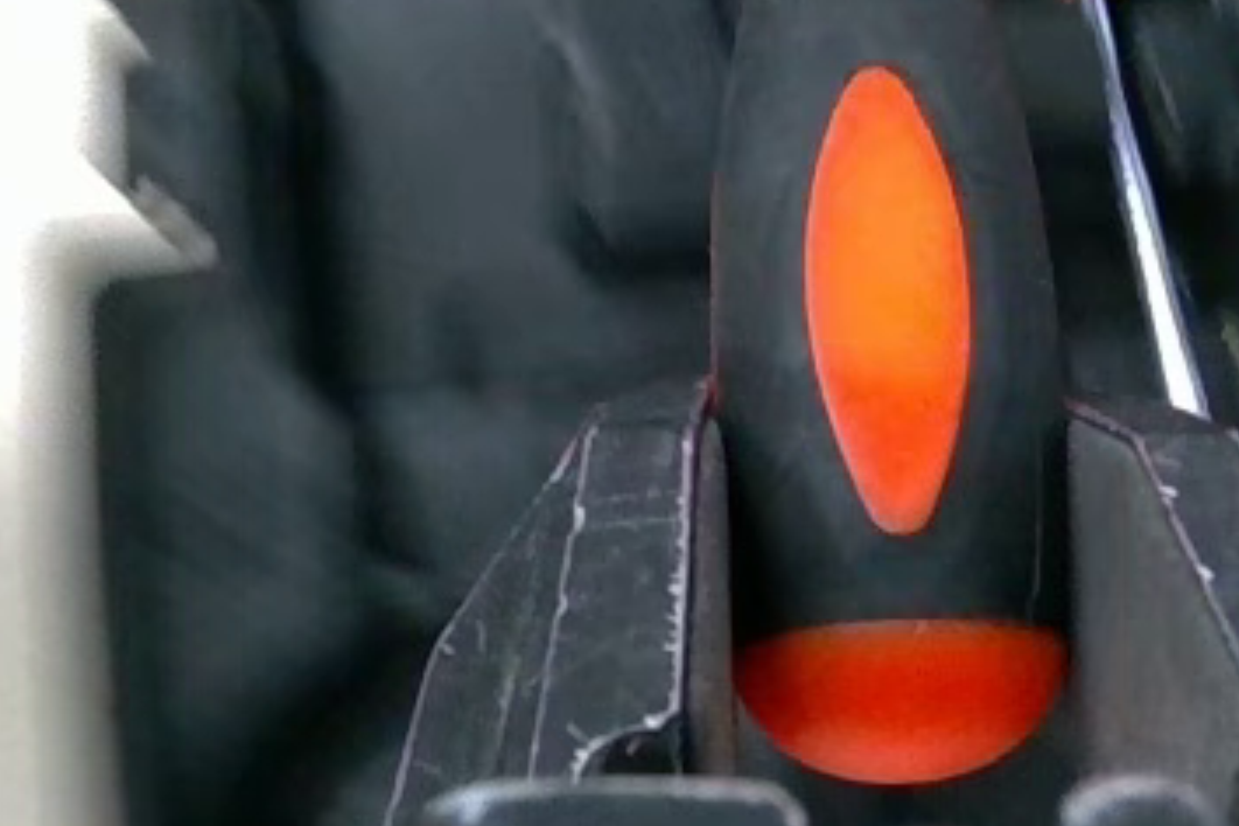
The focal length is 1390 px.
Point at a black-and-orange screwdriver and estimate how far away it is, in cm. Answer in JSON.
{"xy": [883, 316], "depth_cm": 9.0}
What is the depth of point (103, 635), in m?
0.134
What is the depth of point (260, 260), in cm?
15.2
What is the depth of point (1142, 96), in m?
0.165
